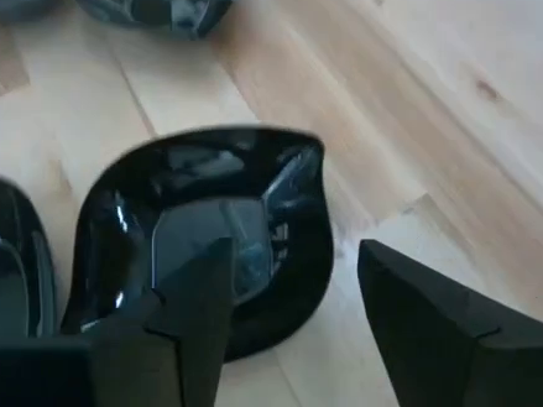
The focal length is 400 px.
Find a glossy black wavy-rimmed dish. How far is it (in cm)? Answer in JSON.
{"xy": [215, 183], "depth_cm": 14.4}
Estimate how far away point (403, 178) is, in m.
0.171
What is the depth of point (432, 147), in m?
0.176
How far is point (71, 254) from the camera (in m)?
0.162
